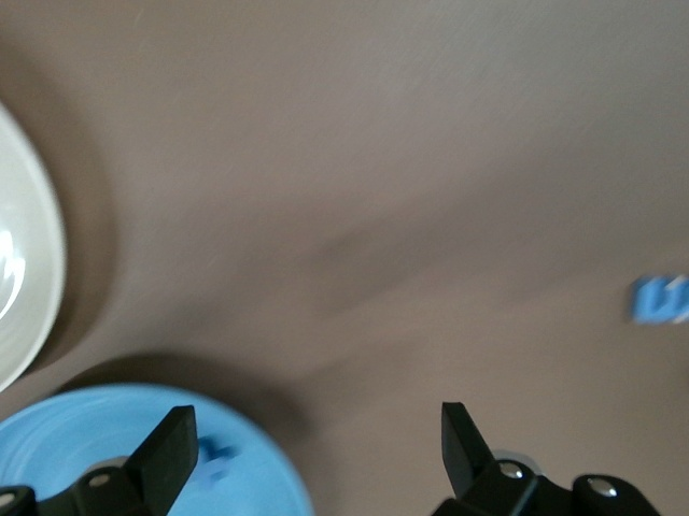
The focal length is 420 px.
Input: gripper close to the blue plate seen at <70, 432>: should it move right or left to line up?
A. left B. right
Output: A
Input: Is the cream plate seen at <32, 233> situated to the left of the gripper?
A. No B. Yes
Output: B
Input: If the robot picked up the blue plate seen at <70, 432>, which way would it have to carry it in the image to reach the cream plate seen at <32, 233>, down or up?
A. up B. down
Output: A
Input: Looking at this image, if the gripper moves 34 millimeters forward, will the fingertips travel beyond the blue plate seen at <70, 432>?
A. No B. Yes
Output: A
